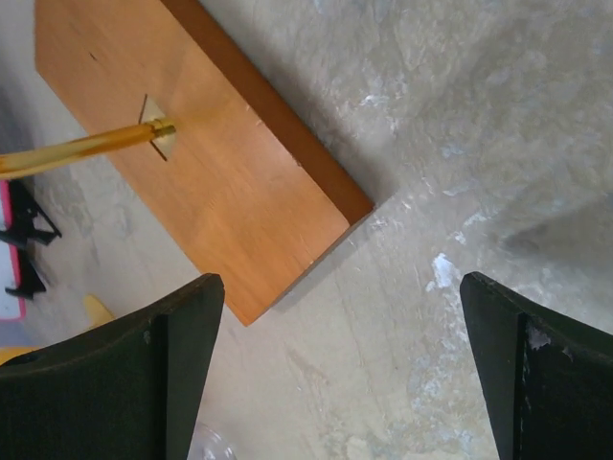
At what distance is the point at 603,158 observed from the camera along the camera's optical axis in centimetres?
11.7

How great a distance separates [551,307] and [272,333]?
176 millimetres

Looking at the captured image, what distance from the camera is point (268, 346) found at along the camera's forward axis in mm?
285

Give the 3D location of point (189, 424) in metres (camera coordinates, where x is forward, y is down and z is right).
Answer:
(0.120, 0.055, -0.033)

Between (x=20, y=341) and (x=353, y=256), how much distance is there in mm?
880

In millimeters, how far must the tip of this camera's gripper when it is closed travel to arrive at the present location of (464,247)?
52

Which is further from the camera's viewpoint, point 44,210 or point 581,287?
point 44,210

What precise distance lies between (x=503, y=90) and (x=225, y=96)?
11.0cm

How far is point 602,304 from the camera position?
0.13 metres

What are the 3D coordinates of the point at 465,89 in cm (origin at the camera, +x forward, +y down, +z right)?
(13.5, -4.7, 5.3)

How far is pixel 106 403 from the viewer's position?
80mm

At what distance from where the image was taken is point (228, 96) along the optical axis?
0.18m

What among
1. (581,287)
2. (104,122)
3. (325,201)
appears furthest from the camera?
(104,122)

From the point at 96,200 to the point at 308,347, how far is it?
0.22 m

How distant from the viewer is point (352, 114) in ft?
0.55

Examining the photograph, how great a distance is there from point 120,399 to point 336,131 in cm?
12.8

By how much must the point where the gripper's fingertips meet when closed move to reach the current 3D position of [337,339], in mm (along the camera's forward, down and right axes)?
(86, 45, 5)

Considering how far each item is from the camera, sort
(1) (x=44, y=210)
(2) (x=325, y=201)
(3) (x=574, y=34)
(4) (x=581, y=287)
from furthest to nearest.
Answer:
1. (1) (x=44, y=210)
2. (2) (x=325, y=201)
3. (4) (x=581, y=287)
4. (3) (x=574, y=34)

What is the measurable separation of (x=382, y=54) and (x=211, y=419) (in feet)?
1.25

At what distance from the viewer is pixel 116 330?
0.314ft

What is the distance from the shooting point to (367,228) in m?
0.19

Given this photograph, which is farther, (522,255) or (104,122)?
(104,122)

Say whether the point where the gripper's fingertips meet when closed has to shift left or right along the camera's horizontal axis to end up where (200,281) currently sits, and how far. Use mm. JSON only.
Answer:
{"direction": "left", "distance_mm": 46}

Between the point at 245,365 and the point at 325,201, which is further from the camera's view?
the point at 245,365

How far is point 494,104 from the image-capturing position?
0.13 metres

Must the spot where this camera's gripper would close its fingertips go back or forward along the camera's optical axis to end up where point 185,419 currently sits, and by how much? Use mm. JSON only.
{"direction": "back", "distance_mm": 33}

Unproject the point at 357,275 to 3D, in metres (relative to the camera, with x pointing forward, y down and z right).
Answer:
(0.203, 0.022, 0.026)
